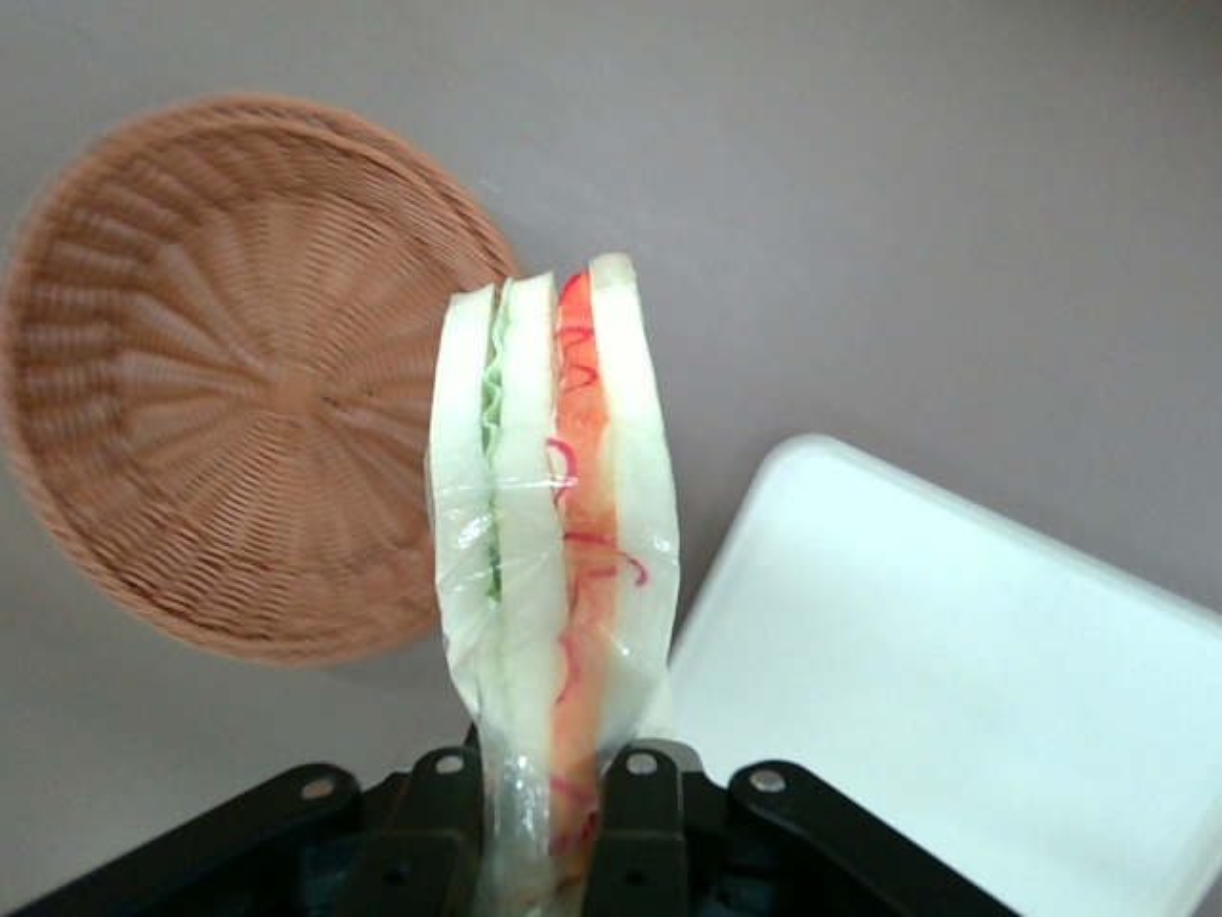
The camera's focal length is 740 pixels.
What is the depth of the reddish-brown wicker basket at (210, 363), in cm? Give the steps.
Actual size ≈ 28.6 cm
Opposite edges: (175, 636), (304, 103)
Size in the image = √((304 - 175)² + (636 - 103)²) = 548 px
Depth = focal length × actual size / size in the image = 740 × 28.6 / 548 = 38.6 cm
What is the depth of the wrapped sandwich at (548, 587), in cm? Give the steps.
Actual size ≈ 4.6 cm
Opposite edges: (438, 595), (678, 579)
Size in the image = √((678 - 438)² + (595 - 579)²) = 241 px
Depth = focal length × actual size / size in the image = 740 × 4.6 / 241 = 14.1 cm
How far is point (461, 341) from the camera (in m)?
0.158
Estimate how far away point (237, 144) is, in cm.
36.9
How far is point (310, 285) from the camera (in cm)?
41.0
